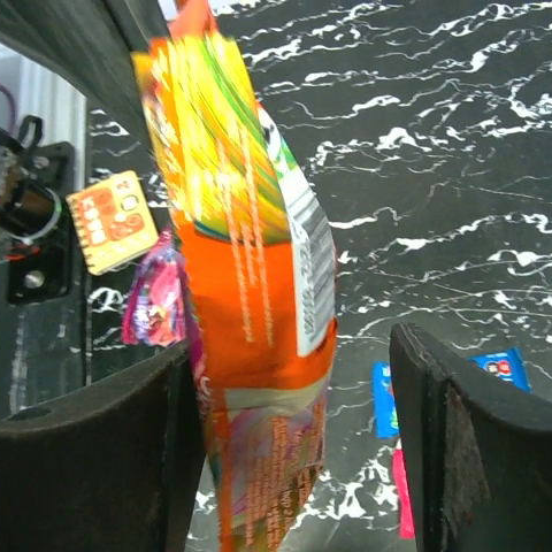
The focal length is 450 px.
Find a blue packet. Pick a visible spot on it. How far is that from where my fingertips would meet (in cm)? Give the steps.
Where the fingertips would meet: at (308, 331), depth: about 14.9 cm
Blue packet: at (384, 407), depth: about 39.1 cm
Forward = object depth - fingertip depth = 39.1 - 14.9 = 24.2 cm
Right of the fingertips: about 5.3 cm
Down from the fingertips: about 9.3 cm
Distance = sqrt(forward^2 + right^2 + down^2) = sqrt(24.2^2 + 5.3^2 + 9.3^2) = 26.5 cm
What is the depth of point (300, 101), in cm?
52.5
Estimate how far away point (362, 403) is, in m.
0.410
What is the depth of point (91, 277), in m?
0.484
